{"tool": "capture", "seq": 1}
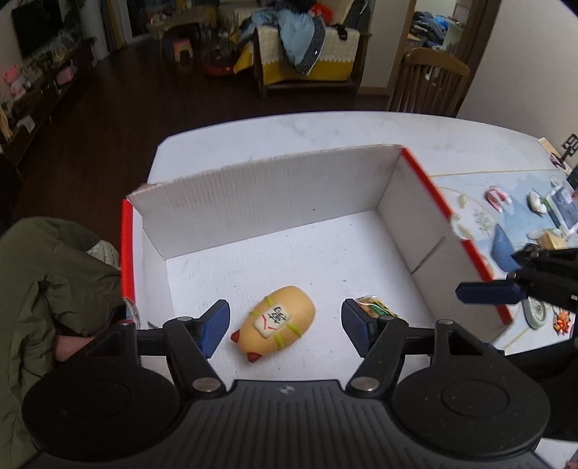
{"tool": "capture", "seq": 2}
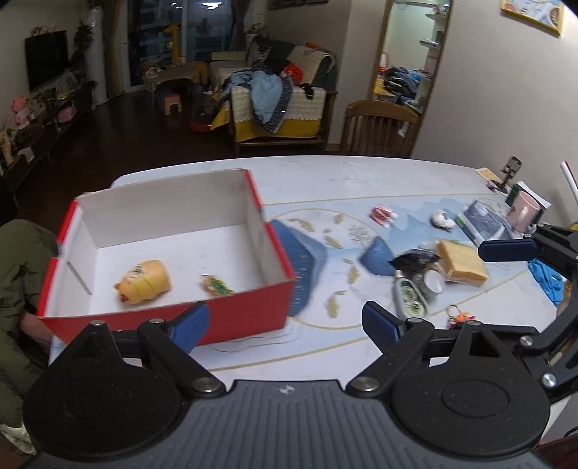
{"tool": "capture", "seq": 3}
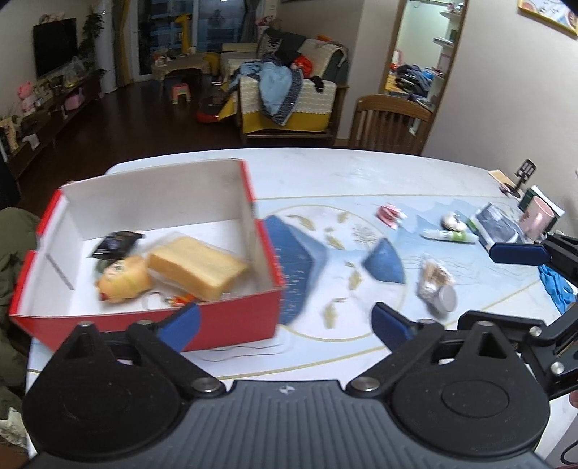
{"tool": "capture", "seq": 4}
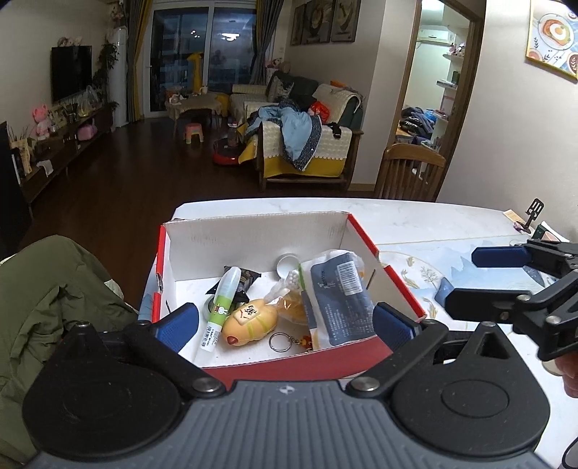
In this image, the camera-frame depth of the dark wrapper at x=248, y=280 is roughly 0.4 m.
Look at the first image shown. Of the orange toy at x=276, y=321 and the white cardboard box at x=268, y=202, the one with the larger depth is the white cardboard box.
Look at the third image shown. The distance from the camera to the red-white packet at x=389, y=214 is 0.5 m.
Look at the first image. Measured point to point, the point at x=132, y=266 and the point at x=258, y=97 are 1.9 m apart.
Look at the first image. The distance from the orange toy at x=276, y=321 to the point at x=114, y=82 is 3.1 m.
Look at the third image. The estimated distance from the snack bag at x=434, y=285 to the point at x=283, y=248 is 0.2 m.
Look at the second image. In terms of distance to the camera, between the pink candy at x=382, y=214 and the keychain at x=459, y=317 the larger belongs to the pink candy.
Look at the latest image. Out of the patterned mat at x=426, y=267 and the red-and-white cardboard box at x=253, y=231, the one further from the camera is the patterned mat.
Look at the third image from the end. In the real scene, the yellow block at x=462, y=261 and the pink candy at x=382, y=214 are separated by 0.2 m, point to point.
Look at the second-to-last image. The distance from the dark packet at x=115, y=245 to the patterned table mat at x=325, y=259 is 0.3 m.
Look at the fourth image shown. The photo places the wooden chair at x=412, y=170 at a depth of 1.3 m.
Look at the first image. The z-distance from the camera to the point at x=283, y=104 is 1.7 m.
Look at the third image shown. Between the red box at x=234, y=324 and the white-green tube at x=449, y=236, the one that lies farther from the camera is the white-green tube.
